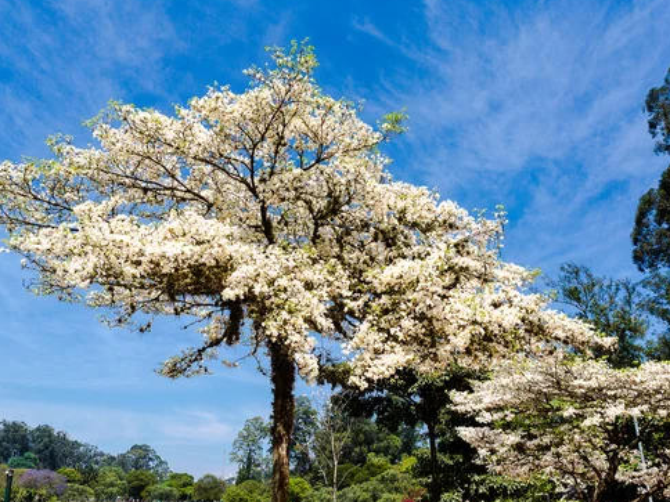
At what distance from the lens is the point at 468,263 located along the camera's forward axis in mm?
11255

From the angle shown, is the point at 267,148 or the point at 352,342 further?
the point at 267,148

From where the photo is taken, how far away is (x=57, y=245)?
9.97m

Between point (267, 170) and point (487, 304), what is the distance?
562cm

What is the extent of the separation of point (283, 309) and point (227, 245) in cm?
159

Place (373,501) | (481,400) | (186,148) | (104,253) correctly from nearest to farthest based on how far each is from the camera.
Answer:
1. (104,253)
2. (186,148)
3. (481,400)
4. (373,501)

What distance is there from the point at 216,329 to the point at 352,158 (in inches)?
213

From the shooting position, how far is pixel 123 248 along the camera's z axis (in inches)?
378

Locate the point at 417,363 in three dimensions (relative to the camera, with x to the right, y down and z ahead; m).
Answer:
(1.59, 2.17, 10.46)

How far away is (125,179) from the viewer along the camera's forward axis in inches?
474

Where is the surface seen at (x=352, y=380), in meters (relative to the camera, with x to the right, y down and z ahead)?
(0.30, 2.26, 9.44)

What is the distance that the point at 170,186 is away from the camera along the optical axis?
12456 mm

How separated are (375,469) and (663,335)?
117 feet

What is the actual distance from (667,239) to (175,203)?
30.0 m

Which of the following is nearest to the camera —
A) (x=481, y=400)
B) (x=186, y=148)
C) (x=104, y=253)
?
(x=104, y=253)

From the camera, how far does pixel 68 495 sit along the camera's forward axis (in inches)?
3060

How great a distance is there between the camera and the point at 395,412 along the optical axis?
92.5ft

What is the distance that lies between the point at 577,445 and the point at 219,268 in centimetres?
921

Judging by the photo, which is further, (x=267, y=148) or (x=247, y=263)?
(x=267, y=148)

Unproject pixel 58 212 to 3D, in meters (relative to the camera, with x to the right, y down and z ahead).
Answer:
(-6.01, -0.85, 11.91)

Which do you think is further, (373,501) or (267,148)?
(373,501)

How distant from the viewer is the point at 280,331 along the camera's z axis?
947 centimetres

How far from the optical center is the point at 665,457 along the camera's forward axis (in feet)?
43.7
